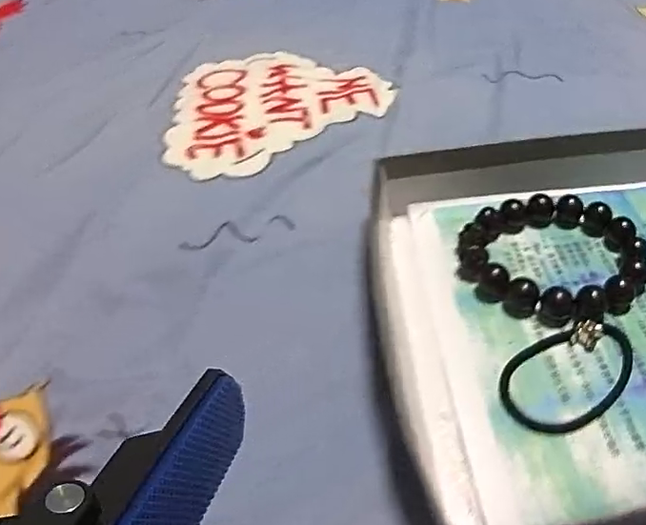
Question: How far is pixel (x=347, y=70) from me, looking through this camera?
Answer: Roughly 407 mm from the viewpoint.

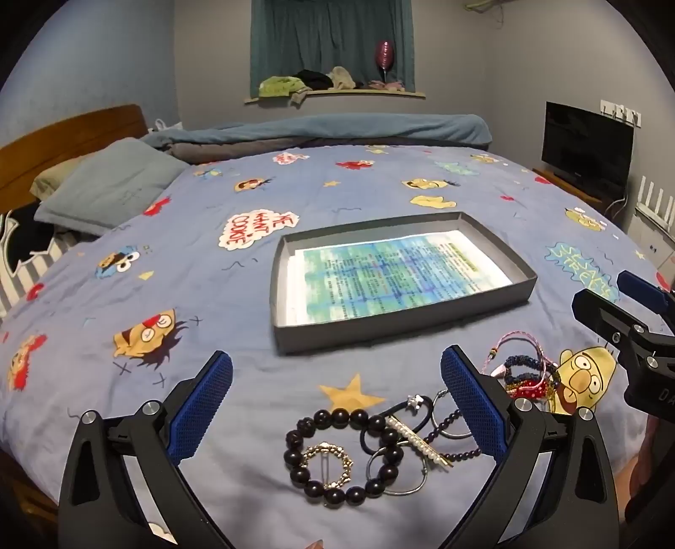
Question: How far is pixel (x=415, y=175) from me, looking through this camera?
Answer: Roughly 677 mm from the viewpoint.

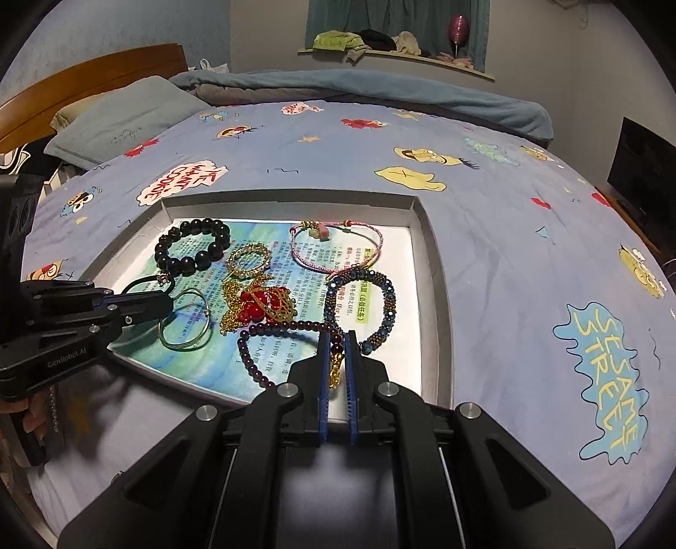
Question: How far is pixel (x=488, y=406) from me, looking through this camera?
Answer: Roughly 116 mm from the viewpoint.

